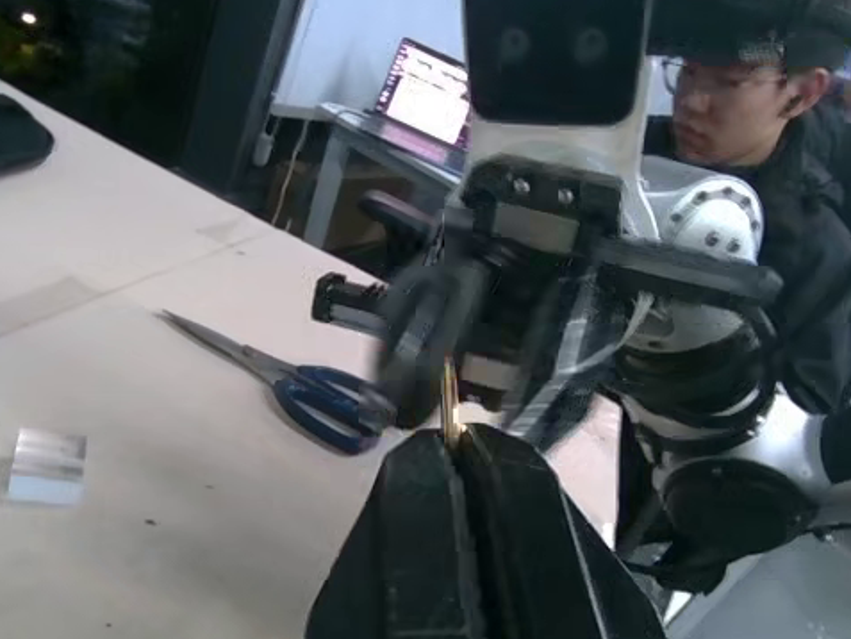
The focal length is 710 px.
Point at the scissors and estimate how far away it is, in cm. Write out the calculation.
Position in the image: (318, 398)
Endpoints: (169, 324), (375, 427)
Apparent size = √((375 - 169)² + (427 - 324)²) = 230 px
Real size ≈ 15.4 cm
Depth = focal length × real size / apparent size = 710 × 15.4 / 230 = 47.5 cm
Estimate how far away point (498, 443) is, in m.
0.086
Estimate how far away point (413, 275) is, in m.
0.158
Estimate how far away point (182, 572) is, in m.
0.305
